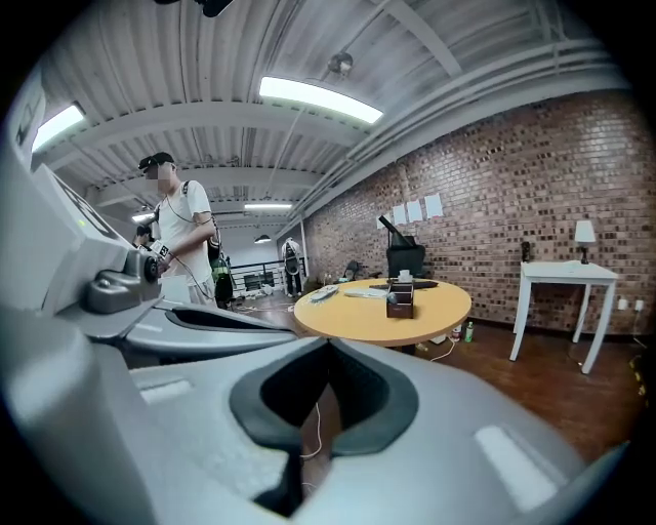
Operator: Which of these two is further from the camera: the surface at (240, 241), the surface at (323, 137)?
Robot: surface at (240, 241)
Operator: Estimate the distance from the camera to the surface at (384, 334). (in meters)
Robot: 0.45
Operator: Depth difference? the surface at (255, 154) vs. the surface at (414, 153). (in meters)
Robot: 0.56
